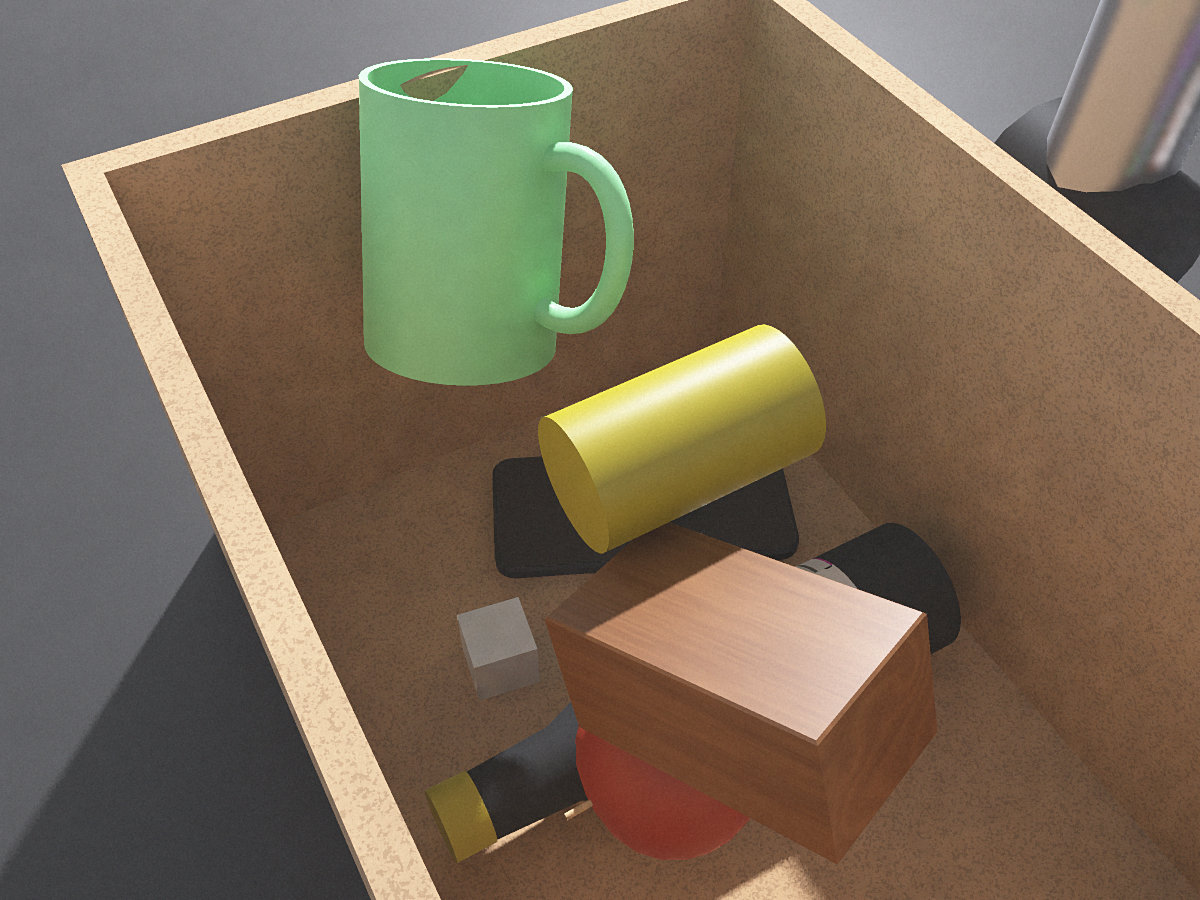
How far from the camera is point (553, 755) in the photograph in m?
0.462

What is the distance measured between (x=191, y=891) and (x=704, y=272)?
379 mm

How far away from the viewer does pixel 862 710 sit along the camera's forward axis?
0.322 m

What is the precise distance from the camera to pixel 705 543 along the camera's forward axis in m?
0.385

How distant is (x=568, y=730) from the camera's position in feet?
1.534

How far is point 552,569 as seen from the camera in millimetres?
567

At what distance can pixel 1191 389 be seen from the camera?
1.242 ft

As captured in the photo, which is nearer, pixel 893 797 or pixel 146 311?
pixel 146 311

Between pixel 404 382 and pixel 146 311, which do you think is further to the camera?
pixel 404 382

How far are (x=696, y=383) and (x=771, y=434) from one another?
0.029 meters

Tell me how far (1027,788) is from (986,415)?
0.160 m

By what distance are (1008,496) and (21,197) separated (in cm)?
64.0

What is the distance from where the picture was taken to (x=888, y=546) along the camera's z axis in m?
0.510

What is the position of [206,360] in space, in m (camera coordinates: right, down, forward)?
(-0.166, -0.038, 0.504)

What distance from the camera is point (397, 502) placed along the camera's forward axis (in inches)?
23.71

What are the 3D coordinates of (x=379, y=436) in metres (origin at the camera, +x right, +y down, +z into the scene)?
(-0.109, -0.007, 0.588)
